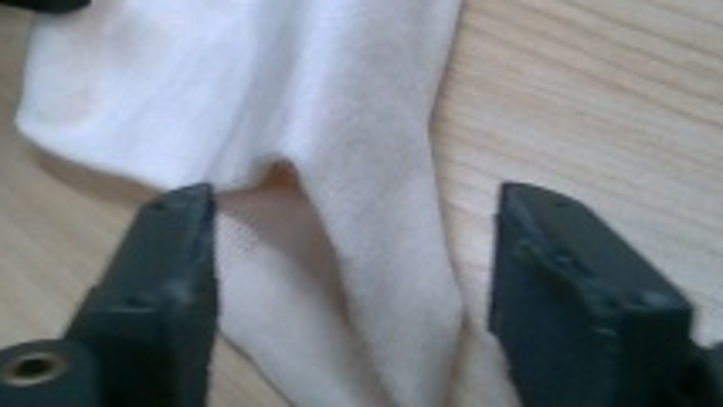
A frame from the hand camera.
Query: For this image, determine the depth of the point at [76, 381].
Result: 6.2 cm
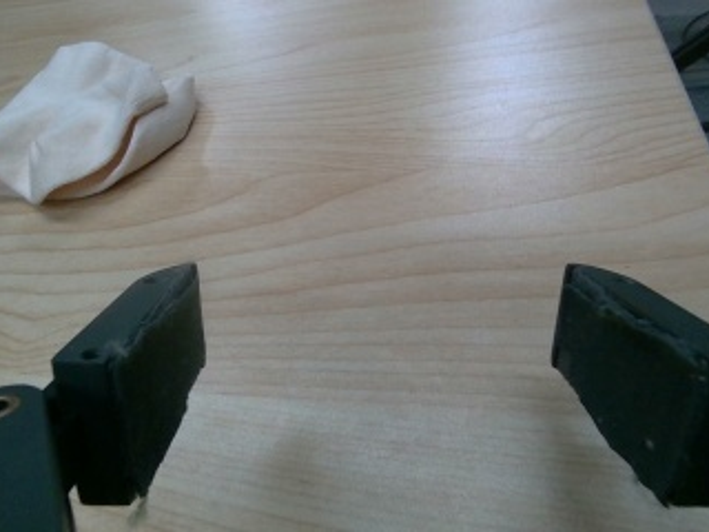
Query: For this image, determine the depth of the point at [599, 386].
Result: 8.0 cm
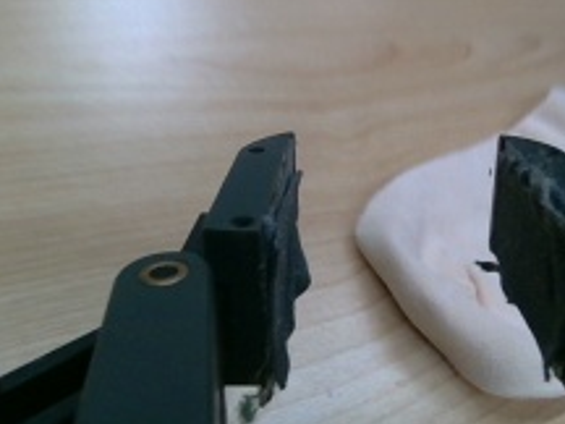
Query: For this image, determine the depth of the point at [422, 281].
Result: 15.4 cm
